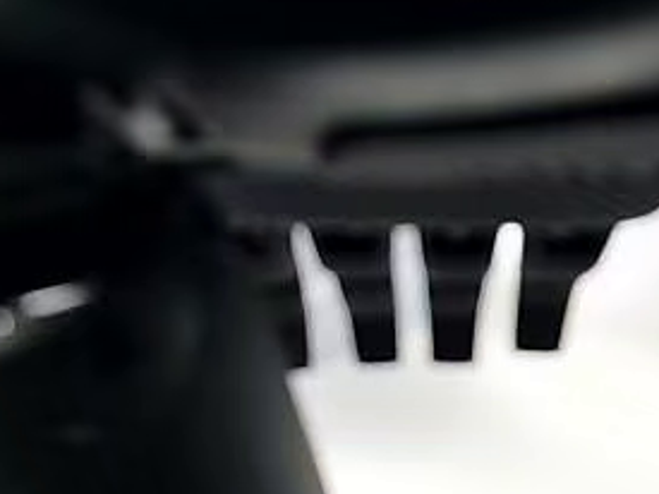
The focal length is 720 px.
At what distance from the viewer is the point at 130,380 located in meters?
0.064

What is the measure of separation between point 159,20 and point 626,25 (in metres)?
0.034

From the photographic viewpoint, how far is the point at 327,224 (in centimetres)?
9.0

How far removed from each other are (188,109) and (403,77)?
0.017 metres

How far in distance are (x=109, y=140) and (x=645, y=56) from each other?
43 mm

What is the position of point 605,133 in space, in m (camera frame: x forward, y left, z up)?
(0.062, -0.024, 0.010)

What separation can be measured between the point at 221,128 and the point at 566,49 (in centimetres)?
2.8

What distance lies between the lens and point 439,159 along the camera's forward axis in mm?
66

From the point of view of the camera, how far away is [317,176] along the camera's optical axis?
0.070m

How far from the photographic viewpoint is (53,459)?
0.063 m

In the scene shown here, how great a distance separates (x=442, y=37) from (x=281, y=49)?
0.012m

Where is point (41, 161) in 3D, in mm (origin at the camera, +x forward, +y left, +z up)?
(63, 22, 6)

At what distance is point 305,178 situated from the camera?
0.232 feet

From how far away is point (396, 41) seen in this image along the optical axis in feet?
0.188

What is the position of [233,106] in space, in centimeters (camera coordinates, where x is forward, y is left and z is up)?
(6.1, 0.7, 1.1)

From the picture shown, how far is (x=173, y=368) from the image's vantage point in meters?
0.065

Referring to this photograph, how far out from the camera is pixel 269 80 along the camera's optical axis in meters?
0.059
